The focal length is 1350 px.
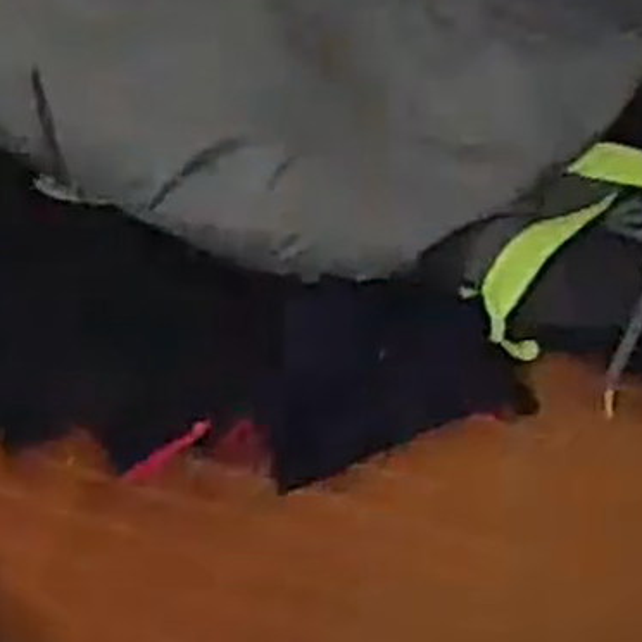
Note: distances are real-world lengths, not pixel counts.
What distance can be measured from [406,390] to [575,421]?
10.4 cm

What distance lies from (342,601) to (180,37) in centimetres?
34.1

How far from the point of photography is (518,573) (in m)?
0.746

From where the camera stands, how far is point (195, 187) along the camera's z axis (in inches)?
32.11

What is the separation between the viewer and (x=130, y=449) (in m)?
0.786

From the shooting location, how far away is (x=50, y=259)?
80.5 centimetres

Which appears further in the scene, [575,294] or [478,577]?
[575,294]

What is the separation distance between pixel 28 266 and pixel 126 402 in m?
0.101

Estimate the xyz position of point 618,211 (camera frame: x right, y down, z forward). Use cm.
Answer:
(18.6, -6.9, 86.2)

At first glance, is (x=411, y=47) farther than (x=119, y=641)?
Yes

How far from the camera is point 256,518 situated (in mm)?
775

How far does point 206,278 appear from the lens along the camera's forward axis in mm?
818

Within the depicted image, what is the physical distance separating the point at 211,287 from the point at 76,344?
88 millimetres

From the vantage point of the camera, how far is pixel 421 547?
0.762 metres

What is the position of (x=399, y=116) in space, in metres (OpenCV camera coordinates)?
(0.048, -0.126, 0.835)

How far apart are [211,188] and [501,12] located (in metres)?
0.211

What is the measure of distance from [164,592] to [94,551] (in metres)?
0.046

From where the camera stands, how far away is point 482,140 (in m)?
0.842

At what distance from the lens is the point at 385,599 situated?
2.448 feet

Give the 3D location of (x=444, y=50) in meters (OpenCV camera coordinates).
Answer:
(0.076, -0.167, 0.837)
